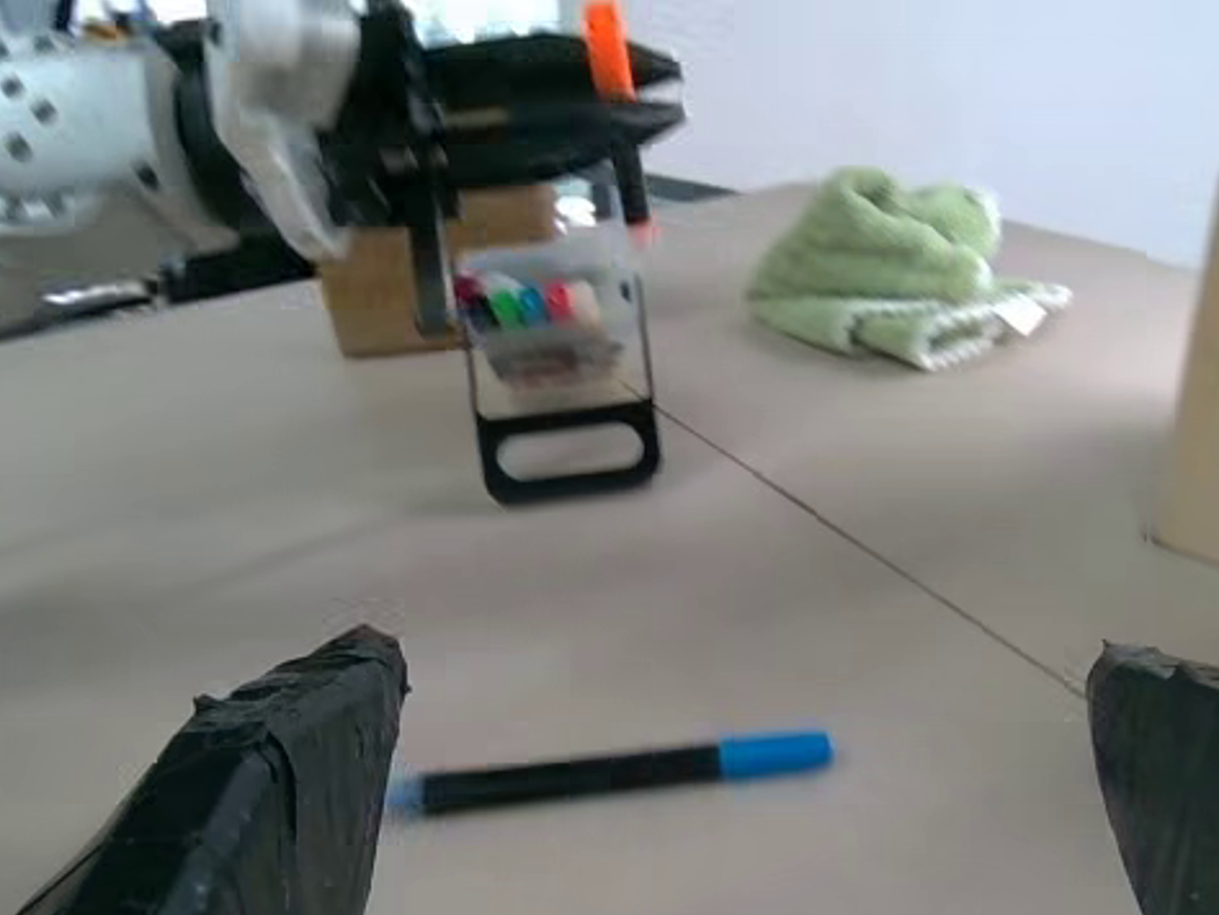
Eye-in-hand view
### What would you say the width of the pen holder is, in cm? Answer in a sentence.
For the pen holder, the width is 7.9 cm.

